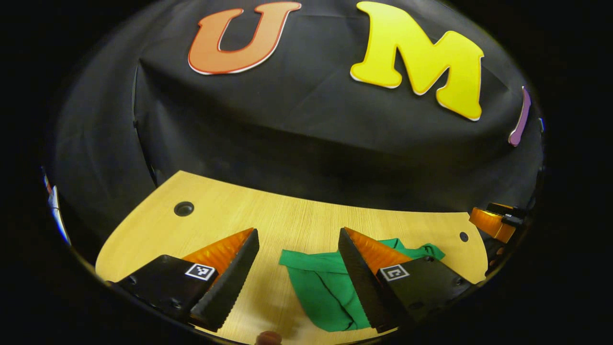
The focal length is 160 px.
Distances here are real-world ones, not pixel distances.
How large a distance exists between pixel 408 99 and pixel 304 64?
22.1 centimetres

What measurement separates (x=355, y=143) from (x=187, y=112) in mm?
427

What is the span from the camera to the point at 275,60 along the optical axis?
0.208 metres

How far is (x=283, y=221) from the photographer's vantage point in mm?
332

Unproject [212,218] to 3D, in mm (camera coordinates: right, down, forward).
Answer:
(-222, 119, 301)

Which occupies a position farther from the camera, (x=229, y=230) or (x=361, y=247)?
(x=229, y=230)

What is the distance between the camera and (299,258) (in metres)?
0.251

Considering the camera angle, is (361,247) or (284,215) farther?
(284,215)

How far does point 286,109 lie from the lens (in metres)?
0.275

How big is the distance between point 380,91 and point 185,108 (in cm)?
45.8

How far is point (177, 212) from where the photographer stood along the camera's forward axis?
0.285 m

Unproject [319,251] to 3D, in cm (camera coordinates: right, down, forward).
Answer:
(2.6, 17.4, 26.8)

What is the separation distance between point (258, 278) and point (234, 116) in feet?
1.214

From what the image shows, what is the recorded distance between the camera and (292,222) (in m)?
0.334

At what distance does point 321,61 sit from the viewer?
20.7 cm

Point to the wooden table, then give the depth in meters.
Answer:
(297, 220), 0.339 meters

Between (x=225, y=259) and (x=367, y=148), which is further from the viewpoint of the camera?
(x=367, y=148)

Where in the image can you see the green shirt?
(325, 287)

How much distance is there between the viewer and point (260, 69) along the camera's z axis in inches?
8.73
